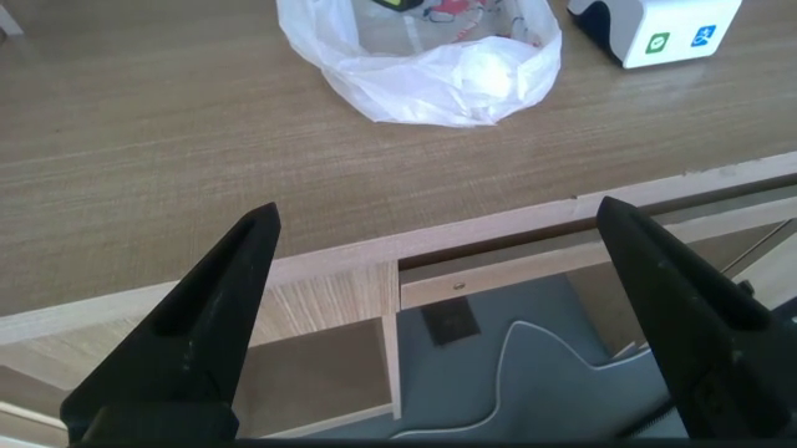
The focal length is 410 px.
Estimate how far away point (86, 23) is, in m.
0.422
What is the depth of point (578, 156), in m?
0.301
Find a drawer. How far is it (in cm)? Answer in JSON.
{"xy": [498, 280], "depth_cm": 37.4}
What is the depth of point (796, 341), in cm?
7.3
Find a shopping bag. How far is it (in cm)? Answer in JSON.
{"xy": [424, 62], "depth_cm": 26.0}
